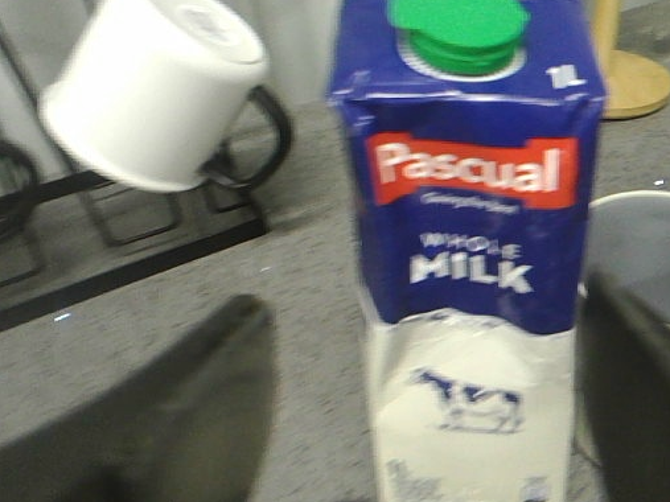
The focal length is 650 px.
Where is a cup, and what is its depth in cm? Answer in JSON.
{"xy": [165, 65], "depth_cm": 32.2}
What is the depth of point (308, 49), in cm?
57.3
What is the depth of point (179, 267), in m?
0.395
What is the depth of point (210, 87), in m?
0.339
